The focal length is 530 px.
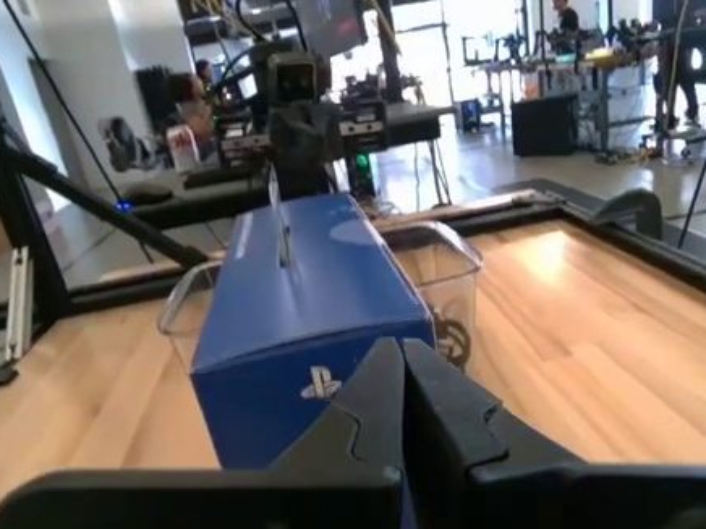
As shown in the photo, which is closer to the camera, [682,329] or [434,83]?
[682,329]

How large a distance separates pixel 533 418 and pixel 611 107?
4718mm

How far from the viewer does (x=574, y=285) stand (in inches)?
21.50

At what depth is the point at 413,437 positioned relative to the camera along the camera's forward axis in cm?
8.5

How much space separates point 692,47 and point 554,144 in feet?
3.924

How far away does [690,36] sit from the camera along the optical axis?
3732 millimetres

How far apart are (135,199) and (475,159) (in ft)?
14.046

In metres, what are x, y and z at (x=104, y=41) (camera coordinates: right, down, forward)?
(-2.211, -1.987, 4.672)

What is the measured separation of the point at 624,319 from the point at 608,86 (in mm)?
4443

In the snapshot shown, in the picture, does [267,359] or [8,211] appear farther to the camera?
[8,211]

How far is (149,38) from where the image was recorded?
4731mm

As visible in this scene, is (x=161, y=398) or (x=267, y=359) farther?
(x=161, y=398)

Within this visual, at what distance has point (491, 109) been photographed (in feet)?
16.506

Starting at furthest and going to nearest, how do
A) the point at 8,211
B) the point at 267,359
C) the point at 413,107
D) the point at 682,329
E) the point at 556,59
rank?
the point at 556,59 > the point at 413,107 > the point at 8,211 > the point at 682,329 > the point at 267,359

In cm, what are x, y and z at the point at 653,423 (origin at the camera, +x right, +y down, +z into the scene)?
(19.6, 10.3, 33.9)

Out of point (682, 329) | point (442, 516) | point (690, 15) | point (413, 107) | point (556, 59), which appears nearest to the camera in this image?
point (442, 516)

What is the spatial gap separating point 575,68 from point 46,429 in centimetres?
481.0

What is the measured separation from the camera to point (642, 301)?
489mm

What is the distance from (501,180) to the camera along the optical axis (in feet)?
13.492

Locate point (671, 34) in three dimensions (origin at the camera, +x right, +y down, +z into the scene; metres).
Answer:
(2.309, -1.668, 3.796)

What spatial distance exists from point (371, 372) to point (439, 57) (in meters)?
5.069

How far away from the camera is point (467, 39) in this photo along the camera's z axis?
4740 mm

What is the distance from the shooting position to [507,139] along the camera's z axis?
5.255 m
